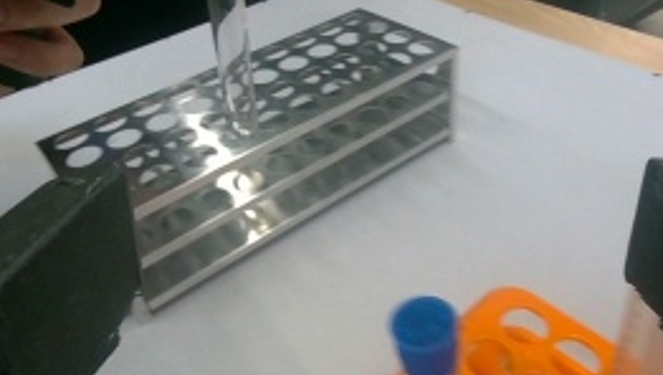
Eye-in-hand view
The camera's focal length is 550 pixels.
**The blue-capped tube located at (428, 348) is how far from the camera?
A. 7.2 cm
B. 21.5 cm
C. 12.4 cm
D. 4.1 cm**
C.

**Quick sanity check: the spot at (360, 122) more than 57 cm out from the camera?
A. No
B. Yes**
A.

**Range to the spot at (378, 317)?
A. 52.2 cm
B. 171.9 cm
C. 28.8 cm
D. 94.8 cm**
C.

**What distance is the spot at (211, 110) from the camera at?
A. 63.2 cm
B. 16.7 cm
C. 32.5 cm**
C.

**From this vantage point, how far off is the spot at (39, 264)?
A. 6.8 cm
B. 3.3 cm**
A.

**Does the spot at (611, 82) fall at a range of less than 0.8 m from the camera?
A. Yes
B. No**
A.

